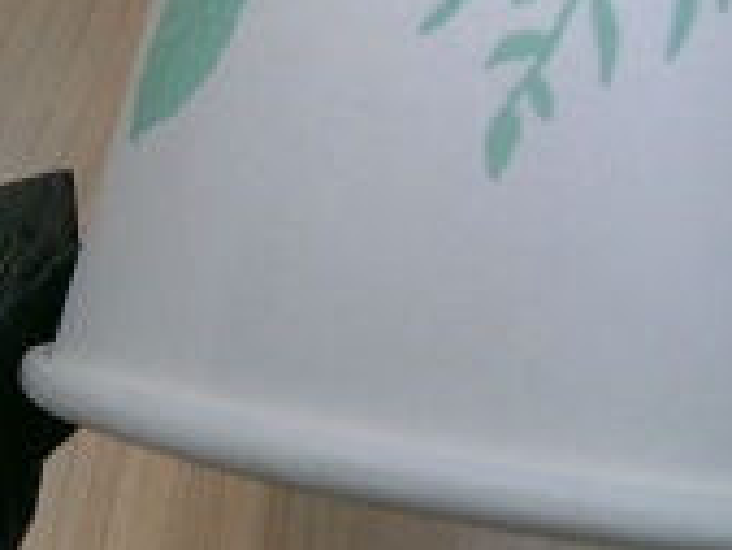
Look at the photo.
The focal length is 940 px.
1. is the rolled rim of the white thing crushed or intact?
smooth and intact
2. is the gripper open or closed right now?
can't tell for sure, since only one dark finger-like piece shows at the left edge.
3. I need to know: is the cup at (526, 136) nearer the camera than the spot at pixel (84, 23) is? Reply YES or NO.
YES.
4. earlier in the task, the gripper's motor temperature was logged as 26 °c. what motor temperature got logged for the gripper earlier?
26 °c
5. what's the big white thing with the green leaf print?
a paper cup
